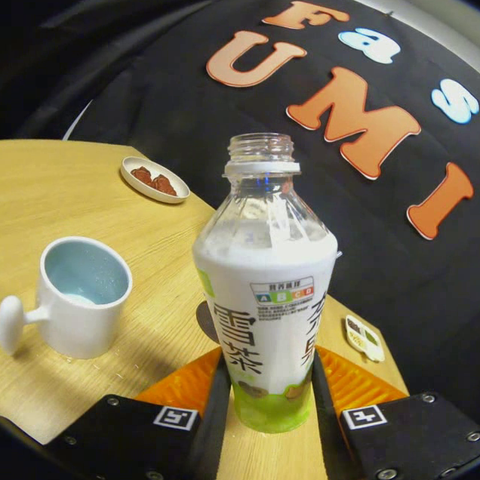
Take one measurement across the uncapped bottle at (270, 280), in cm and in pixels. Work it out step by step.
Physical size: about 5.0 cm
Edges: (208, 298), (334, 263)
Size in pixels = sqrt((334 - 208)^2 + (298 - 263)^2) = 131 px
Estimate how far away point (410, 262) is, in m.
0.716
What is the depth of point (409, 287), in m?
0.737
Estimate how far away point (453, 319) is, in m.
0.740
